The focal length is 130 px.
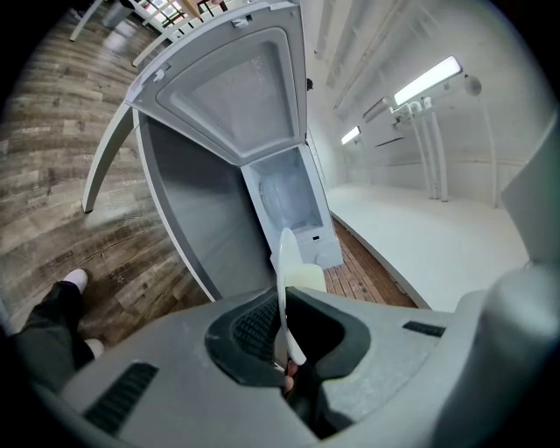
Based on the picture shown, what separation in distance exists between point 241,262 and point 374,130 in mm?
3303

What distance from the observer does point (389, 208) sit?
153.8 centimetres

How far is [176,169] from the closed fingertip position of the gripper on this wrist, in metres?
0.245

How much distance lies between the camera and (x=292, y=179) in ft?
2.214

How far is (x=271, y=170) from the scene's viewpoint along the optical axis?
0.622 m

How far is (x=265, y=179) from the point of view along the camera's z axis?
615 mm

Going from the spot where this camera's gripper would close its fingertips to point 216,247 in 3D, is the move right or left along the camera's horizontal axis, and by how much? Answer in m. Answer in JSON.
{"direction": "left", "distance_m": 0.132}

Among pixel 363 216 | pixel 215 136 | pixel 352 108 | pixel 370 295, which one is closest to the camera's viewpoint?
pixel 215 136

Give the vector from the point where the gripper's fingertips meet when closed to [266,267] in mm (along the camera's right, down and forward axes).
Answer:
(-59, 103, 334)

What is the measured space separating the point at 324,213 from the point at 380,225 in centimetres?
127.8

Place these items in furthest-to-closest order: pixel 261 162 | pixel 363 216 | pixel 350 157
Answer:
pixel 350 157, pixel 363 216, pixel 261 162

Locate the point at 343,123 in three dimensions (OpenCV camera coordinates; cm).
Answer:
(224.8, -356.2, 386.2)

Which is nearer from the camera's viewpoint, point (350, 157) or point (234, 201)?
point (234, 201)

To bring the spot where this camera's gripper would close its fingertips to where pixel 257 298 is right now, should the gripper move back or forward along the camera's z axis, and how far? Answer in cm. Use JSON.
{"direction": "back", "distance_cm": 2.6}

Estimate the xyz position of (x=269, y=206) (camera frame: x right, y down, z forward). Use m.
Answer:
(-0.048, -0.062, 0.522)

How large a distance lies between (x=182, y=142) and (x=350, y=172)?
5327mm

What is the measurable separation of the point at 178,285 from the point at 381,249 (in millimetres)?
1627

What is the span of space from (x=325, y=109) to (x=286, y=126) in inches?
215.06

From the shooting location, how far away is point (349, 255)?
4.077ft

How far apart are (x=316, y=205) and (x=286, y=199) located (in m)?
0.287

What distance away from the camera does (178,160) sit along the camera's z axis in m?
0.187

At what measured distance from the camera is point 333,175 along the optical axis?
4586 mm

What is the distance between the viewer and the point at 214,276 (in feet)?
0.682

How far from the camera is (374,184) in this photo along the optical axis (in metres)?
3.176

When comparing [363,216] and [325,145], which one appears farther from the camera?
[325,145]

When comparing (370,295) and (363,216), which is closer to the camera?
(370,295)

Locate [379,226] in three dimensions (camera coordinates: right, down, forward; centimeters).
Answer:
(108.9, 4.2, 127.2)
